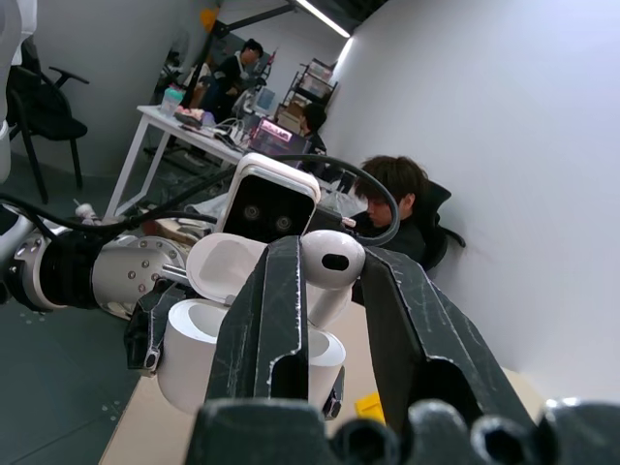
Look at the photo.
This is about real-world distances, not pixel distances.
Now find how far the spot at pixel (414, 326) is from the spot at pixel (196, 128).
Approximately 196.8 cm.

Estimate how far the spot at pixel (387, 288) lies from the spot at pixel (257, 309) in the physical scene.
It comes to 2.7 cm.

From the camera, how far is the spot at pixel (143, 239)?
Maybe 27.0 cm.

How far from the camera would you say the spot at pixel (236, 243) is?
17.0 cm, roughly.

